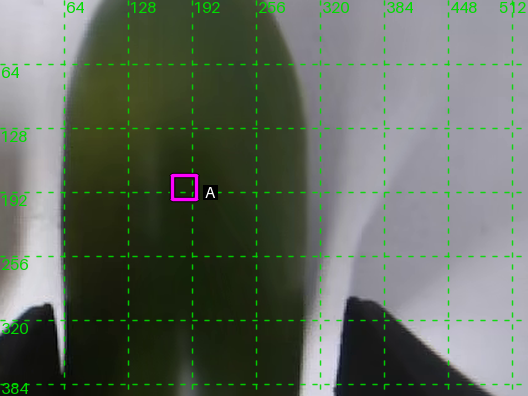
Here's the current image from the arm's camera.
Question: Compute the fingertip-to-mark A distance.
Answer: 4.1 centimetres

